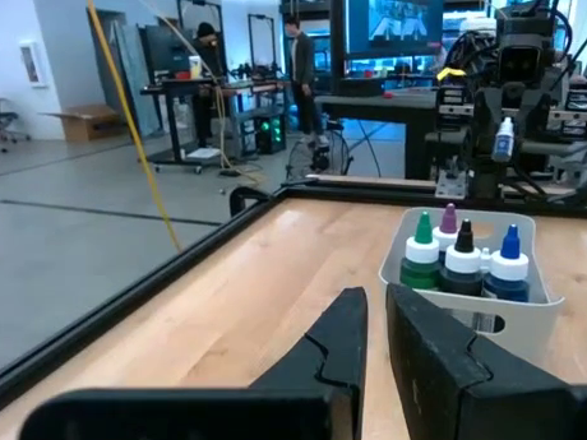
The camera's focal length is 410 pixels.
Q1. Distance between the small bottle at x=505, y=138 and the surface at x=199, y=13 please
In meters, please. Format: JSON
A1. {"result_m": 5.24}

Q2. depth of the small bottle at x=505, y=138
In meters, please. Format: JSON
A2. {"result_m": 0.42}

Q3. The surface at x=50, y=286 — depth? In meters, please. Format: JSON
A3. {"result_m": 2.34}

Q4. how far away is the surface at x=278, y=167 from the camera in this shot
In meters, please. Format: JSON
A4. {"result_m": 4.57}

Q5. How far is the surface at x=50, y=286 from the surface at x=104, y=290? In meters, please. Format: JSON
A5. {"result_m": 0.32}

